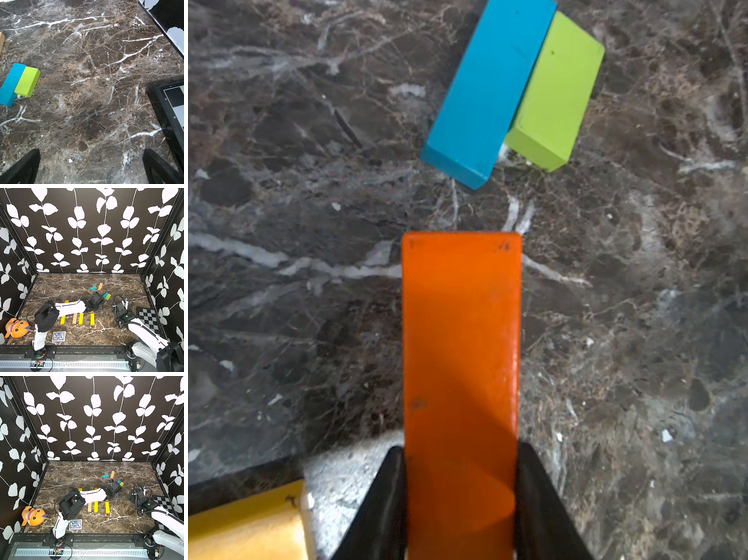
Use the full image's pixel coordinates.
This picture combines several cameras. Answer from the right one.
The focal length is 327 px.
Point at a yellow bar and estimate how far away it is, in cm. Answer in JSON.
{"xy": [206, 540], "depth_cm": 9.9}
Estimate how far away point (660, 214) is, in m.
0.18
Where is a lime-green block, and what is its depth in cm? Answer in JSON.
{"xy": [555, 92], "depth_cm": 14.9}
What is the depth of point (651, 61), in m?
0.19
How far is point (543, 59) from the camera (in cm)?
14.8
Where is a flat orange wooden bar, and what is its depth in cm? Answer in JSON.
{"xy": [462, 343], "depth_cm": 8.0}
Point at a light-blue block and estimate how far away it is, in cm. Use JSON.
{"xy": [487, 87], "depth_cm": 13.8}
